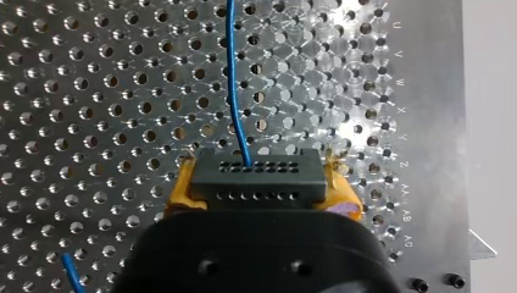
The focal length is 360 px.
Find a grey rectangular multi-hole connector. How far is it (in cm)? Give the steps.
Location: (282, 183)
Edges: (193, 178), (324, 178)
Size in pixels = 324 - 193 = 131 px
Real size ≈ 4.0 cm
Distance from the camera = focal length × real size / size in pixels = 360 × 4.0 / 131 = 11.0 cm
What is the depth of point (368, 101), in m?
0.266
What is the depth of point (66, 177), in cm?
25.9
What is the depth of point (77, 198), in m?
0.260
